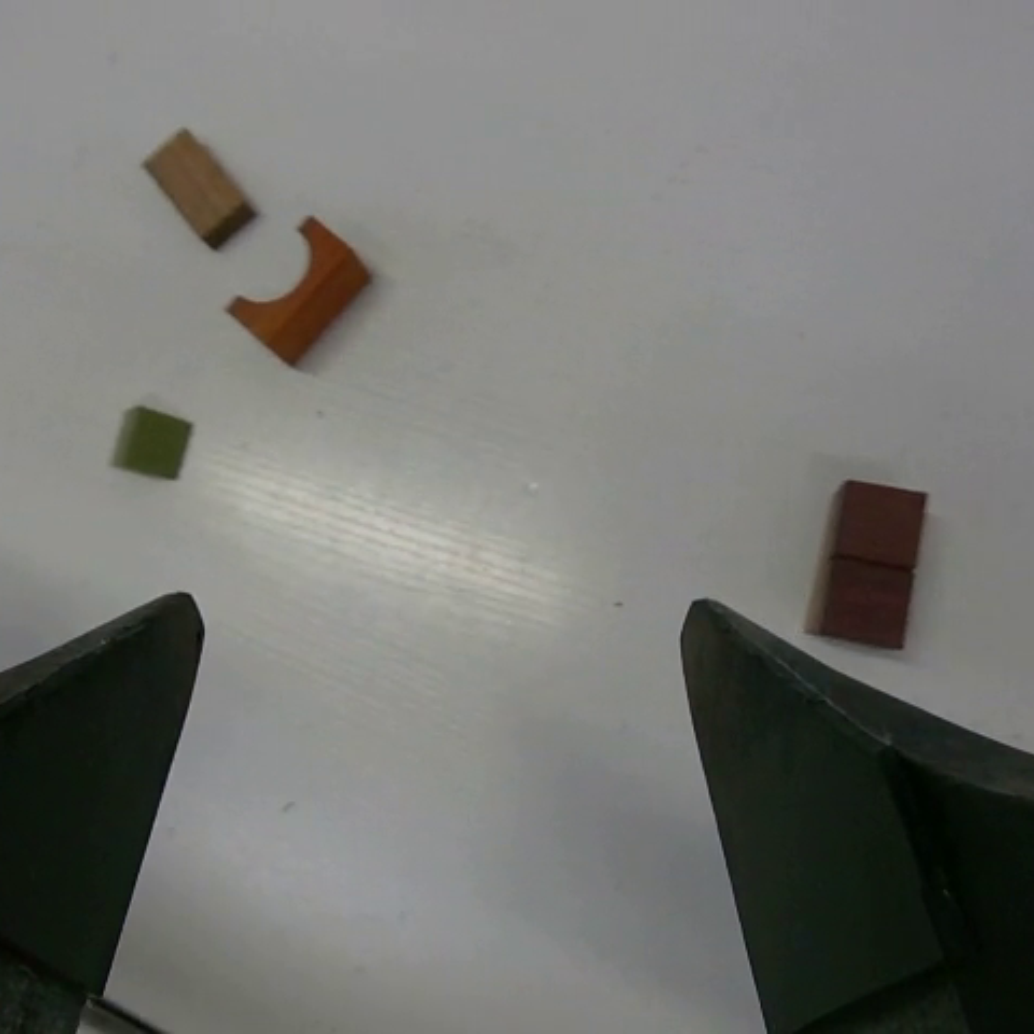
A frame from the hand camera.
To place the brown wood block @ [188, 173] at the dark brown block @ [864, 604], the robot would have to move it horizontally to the right in the image.
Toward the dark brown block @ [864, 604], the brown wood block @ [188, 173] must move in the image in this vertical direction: down.
